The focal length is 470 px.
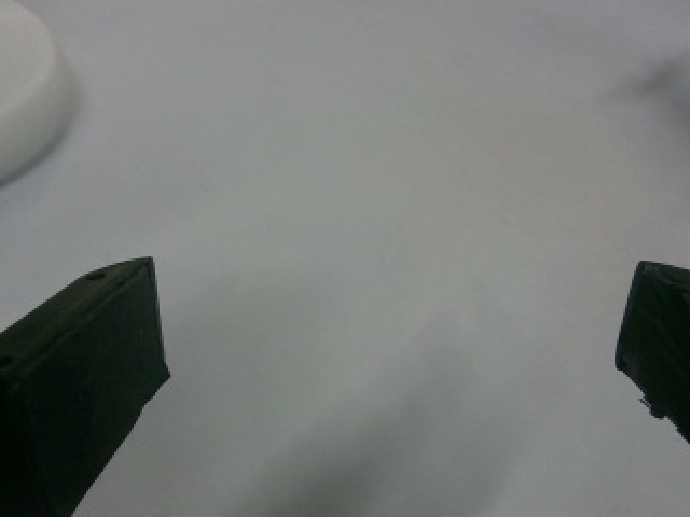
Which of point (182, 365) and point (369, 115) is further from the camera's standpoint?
point (369, 115)

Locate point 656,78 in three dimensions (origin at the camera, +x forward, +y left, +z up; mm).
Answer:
(351, -236, 136)

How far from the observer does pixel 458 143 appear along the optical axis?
0.257 meters

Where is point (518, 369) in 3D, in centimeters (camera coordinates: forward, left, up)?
(18.1, -6.7, -4.3)

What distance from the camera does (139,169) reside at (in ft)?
0.658

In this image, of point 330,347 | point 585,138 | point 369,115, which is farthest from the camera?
point 585,138

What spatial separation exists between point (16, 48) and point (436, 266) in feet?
0.634

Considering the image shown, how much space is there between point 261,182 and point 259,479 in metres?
0.123

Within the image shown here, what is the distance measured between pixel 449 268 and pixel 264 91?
0.447 ft

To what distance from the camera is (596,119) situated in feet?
0.986

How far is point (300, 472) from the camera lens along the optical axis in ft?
0.471

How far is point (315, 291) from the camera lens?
0.599 ft

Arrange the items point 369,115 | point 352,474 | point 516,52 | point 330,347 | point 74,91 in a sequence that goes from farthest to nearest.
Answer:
point 516,52, point 369,115, point 74,91, point 330,347, point 352,474

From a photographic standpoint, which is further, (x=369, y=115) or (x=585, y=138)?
(x=585, y=138)

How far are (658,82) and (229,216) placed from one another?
0.341 metres

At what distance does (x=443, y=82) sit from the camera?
289 mm

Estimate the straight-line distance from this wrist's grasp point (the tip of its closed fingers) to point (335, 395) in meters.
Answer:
0.062

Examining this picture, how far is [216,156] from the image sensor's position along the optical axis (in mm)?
214

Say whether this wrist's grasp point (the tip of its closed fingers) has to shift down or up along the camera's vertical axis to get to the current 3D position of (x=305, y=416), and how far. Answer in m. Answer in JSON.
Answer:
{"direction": "down", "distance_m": 0.045}

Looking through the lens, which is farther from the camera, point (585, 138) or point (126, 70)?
point (585, 138)

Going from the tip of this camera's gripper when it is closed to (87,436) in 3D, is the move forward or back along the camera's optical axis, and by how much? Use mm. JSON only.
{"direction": "back", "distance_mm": 44}

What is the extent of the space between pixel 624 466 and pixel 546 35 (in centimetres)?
31.7

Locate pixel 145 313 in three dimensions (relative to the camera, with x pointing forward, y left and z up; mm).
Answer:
(85, 37, -10)

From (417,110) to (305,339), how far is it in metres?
0.159

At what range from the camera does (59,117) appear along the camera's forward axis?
0.645 ft

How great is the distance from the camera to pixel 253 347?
164mm

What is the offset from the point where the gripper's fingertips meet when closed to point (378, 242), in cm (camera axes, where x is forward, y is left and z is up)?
(9.1, -0.5, 1.5)
